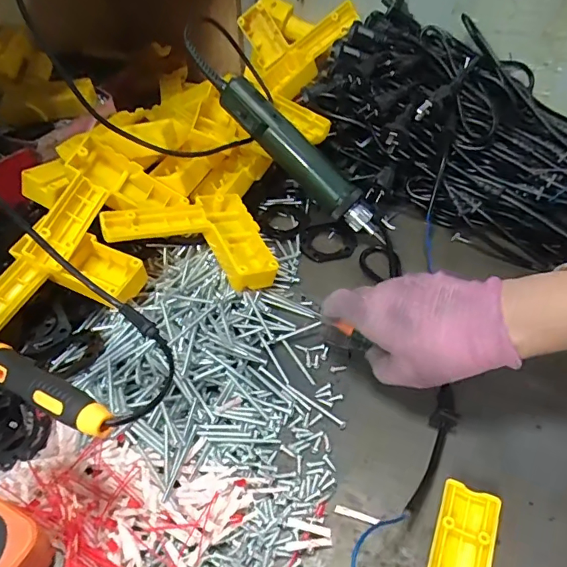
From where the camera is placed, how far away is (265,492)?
0.326 meters

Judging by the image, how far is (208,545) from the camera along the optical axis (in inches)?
11.85

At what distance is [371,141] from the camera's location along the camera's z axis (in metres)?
0.534

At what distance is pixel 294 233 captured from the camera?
52.5cm

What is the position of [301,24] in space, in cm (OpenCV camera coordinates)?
(2.6, -37.8, 68.7)

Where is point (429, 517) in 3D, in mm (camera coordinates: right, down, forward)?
(99, 159, 320)

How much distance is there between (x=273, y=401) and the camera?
0.377 meters

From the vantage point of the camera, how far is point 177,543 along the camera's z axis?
30.2 centimetres

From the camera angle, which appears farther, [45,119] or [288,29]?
[288,29]

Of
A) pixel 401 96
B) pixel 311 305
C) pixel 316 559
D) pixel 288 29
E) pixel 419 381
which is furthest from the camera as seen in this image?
pixel 288 29

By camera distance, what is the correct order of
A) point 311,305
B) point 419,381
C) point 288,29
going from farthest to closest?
point 288,29
point 311,305
point 419,381

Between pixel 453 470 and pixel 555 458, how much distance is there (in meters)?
0.078

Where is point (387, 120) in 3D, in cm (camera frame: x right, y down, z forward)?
(11.5, -18.1, 52.3)

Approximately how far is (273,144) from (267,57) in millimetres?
270

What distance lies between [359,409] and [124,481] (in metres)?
0.182

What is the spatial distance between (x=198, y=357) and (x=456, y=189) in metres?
0.332

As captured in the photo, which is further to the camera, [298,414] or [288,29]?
[288,29]

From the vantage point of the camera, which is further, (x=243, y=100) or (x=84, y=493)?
(x=243, y=100)

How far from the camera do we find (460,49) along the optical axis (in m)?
0.553

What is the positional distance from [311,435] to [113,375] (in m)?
0.163

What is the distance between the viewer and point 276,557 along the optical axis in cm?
30.1

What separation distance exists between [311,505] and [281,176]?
0.370 metres

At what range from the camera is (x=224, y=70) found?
2.522ft
